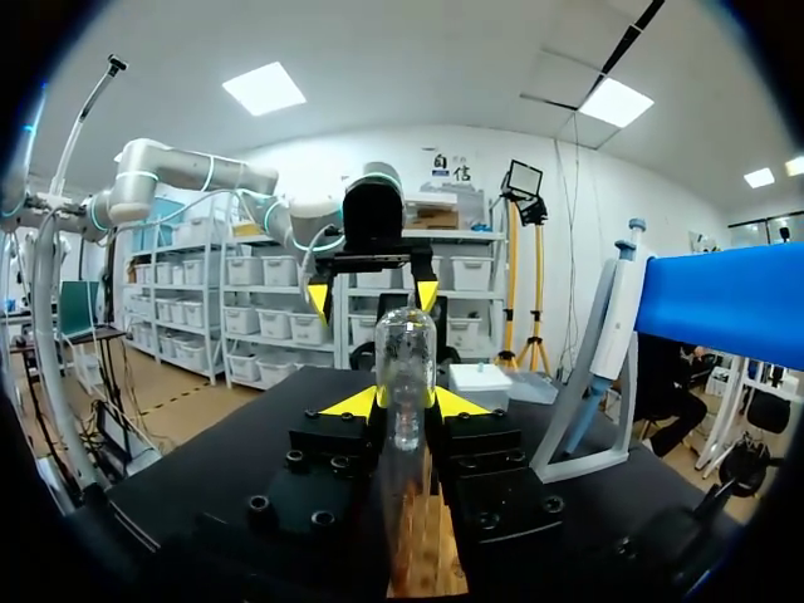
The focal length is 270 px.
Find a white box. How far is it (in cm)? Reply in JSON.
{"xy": [472, 270], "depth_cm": 177.2}
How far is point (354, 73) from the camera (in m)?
1.516
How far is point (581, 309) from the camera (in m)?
2.176
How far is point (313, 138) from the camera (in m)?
2.382
